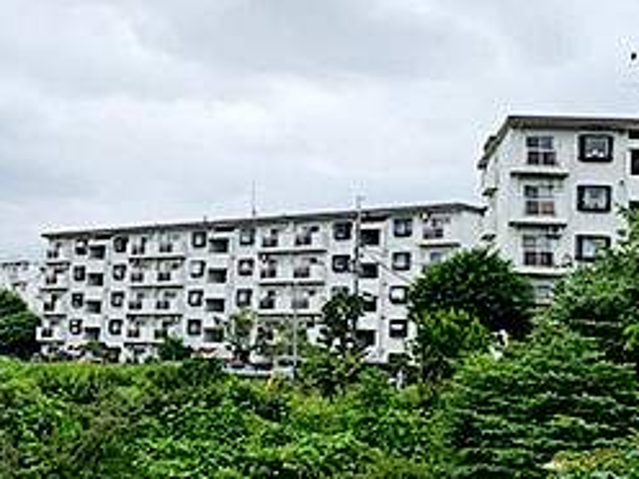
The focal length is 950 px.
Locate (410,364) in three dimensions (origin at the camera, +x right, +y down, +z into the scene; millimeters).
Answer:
(2033, 2940, 22800)

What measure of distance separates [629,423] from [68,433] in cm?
468

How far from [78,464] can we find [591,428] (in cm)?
411

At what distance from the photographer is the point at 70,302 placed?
68.3 m

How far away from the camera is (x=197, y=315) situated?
61778mm

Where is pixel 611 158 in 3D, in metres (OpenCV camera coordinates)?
(10.92, -3.06, 38.65)

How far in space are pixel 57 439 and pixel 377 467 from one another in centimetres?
278

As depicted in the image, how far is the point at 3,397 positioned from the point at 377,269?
1844 inches

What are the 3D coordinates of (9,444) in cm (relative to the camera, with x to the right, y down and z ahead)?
(-268, 177, 788)

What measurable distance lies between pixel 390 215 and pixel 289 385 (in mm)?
36948

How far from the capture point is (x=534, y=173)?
3900cm

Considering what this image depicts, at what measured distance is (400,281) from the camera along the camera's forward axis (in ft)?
179

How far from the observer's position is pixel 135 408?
927cm

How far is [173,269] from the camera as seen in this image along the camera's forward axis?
208ft

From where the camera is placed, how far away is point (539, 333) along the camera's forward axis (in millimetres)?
9011

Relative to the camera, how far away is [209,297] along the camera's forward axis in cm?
6172

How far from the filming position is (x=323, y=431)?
12.4 m

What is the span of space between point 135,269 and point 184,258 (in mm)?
4361
